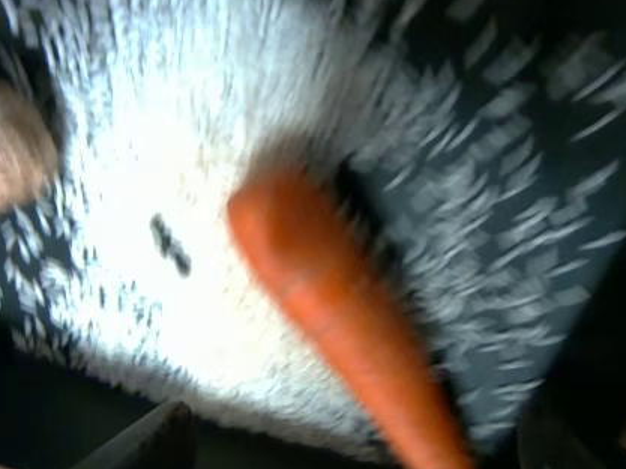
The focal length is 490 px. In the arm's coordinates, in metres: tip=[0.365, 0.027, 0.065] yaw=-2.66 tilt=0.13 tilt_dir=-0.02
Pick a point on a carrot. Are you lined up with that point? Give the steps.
Carrot: at (296, 242)
Going straight down, the gripper lands at: (377, 290)
Gap right in the image ≈ -0.022 m
Gap up in the image ≈ 0.017 m
Image right, in the arm's axes = (cos(yaw), sin(yaw)) = (cos(-2.66), sin(-2.66)) = (-0.886, -0.463)
Image up, in the arm's axes = (-sin(yaw), cos(yaw)) = (0.463, -0.886)
Move = gap right × image right + gap up × image up = -0.022 × (-0.886, -0.463) + 0.017 × (0.463, -0.886) = (0.027, -0.005) m
Goal = tip + move = (0.365, 0.027) + (0.027, -0.005) = (0.392, 0.022) m
Length of the move = √(0.027² + (-0.005)²) = 0.027 m
Lined up (within 0.02 m)? 0.027 ≥ 0.02, so no
